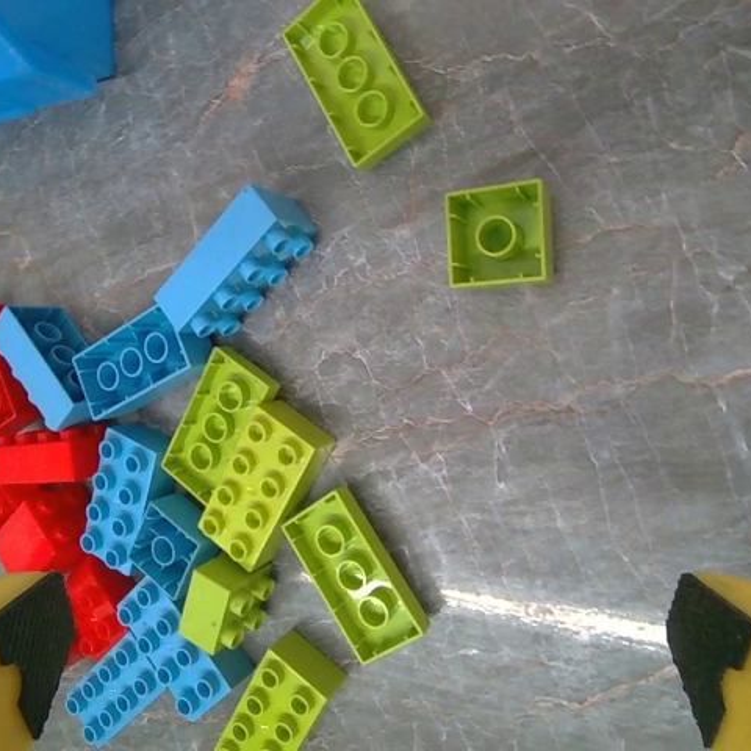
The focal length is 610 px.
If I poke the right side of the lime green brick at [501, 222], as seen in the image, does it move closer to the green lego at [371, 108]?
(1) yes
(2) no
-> (1) yes
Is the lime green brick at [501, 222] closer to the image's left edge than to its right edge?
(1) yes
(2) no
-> (2) no
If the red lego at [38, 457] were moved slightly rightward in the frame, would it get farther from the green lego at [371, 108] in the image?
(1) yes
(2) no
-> (2) no
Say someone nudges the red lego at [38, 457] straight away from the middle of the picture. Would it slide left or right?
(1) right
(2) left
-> (2) left
